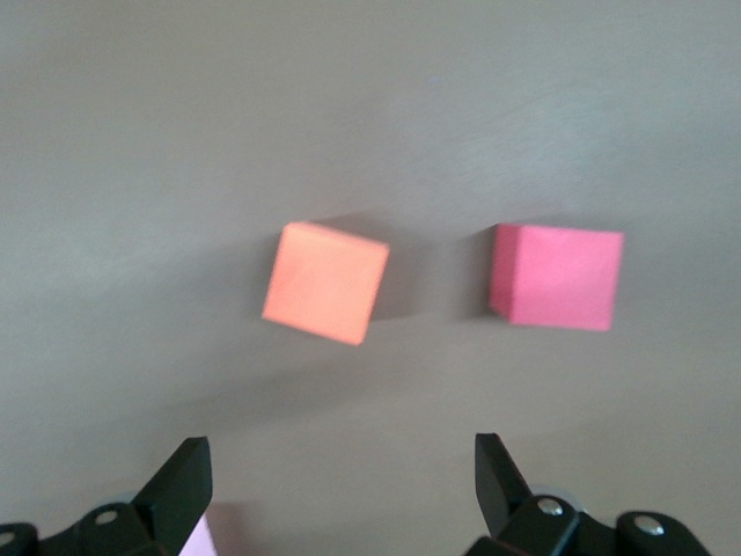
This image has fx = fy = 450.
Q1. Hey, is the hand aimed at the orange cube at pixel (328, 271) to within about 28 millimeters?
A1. No

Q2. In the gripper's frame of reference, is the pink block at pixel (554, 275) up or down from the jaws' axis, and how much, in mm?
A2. 51 up

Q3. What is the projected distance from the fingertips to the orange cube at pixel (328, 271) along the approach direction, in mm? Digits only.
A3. 110

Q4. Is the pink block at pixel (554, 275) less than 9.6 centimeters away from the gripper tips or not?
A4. No

